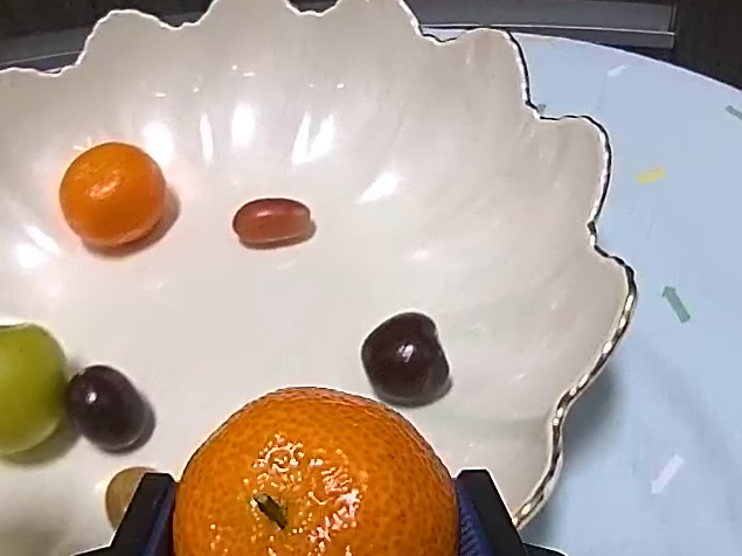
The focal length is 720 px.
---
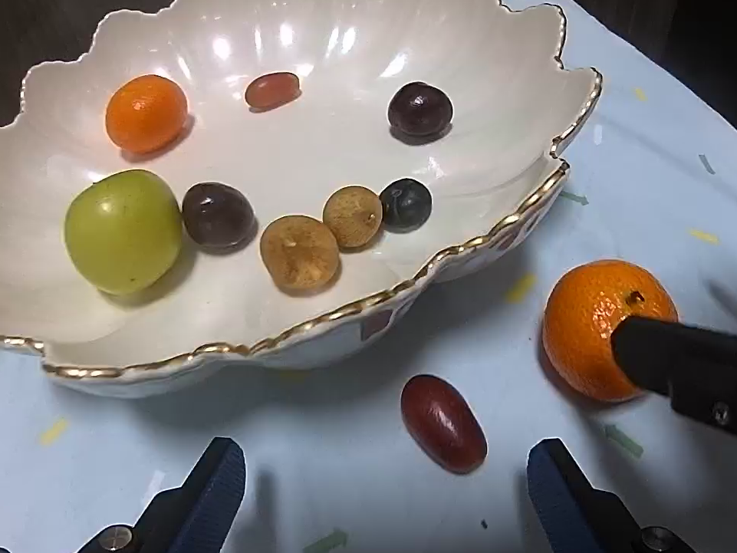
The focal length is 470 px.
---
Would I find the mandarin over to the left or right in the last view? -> Right
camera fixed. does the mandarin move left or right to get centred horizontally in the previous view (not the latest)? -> Right
